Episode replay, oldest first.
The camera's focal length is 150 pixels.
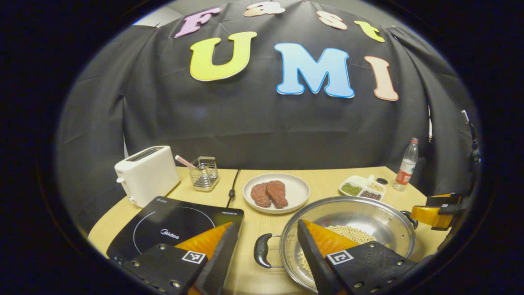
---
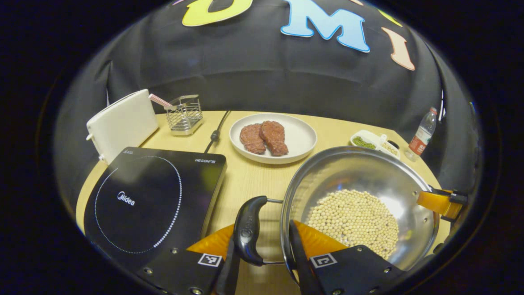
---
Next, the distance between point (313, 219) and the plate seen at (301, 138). 0.240 metres
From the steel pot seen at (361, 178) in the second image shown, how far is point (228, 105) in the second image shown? 0.534 metres
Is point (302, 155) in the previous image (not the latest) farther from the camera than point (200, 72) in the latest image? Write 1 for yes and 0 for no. 1
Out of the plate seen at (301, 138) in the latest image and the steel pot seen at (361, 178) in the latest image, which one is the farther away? the plate
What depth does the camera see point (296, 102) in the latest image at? 0.541 metres
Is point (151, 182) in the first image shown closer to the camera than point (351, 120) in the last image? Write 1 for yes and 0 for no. 1
